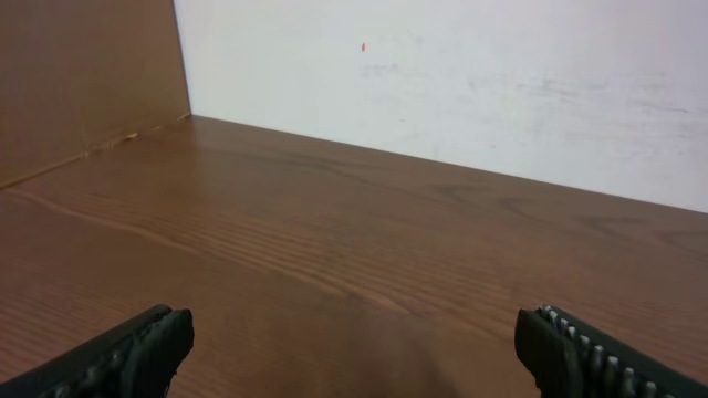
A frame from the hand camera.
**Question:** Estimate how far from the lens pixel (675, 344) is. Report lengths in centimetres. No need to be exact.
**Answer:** 32

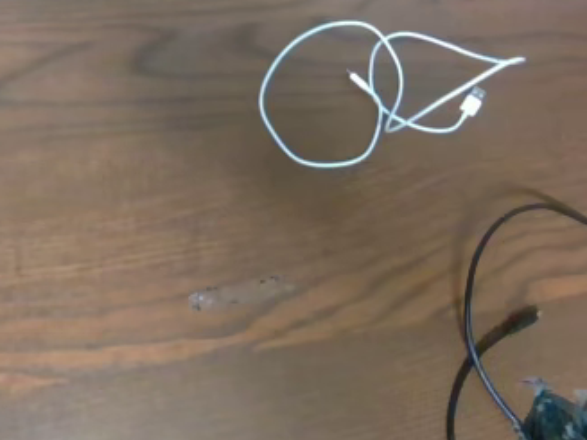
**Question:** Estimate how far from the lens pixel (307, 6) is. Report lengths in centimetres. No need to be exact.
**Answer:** 55

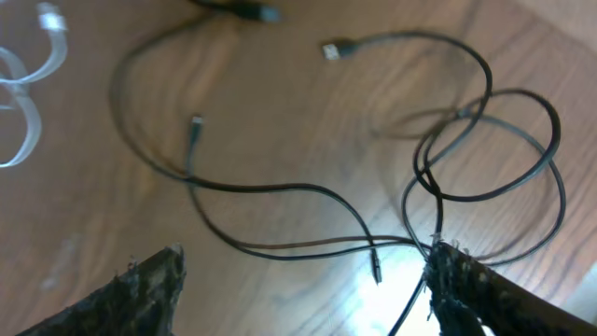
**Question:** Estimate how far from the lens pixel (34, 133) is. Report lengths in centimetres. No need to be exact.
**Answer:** 34

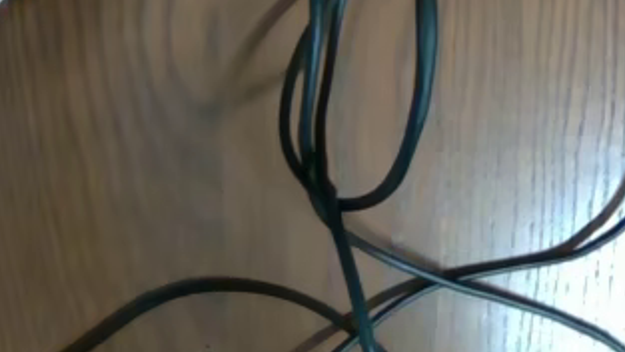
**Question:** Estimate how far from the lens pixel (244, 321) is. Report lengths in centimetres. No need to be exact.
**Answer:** 31

